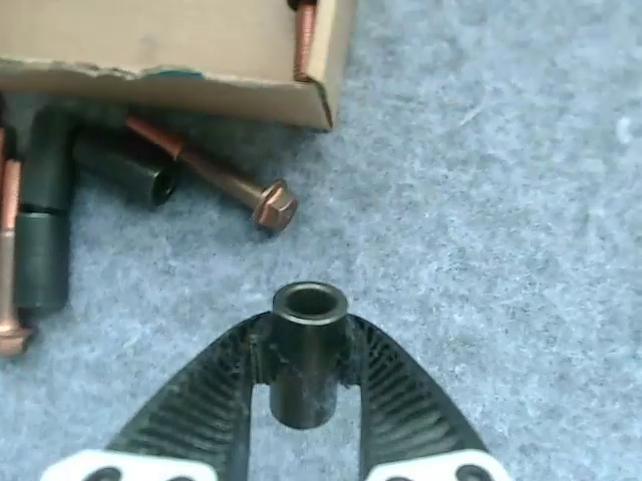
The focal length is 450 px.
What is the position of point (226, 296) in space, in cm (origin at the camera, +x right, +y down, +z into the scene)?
(-4.1, 2.1, 17.5)

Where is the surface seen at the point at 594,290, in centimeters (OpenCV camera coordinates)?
(9.3, 1.8, 16.2)

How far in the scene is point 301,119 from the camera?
162mm

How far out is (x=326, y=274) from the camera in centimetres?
17.2

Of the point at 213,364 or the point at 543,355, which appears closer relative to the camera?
the point at 213,364

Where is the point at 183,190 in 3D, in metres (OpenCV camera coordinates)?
(-0.059, -0.020, 0.178)

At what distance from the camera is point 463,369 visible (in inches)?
6.53

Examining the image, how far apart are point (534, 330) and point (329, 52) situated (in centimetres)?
11.8

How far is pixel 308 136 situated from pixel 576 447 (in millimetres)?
149

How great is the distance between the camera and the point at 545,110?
16.5cm

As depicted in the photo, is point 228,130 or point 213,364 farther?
point 228,130

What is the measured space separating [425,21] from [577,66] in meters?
0.057

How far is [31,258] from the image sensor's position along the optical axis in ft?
0.556

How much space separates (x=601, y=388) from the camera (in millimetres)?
161

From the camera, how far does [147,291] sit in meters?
0.179

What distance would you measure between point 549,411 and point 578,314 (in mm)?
36

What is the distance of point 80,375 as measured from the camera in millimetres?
181

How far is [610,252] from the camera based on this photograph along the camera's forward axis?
0.162 meters

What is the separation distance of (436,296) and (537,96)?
8.1 cm

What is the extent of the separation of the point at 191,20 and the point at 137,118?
0.142 ft
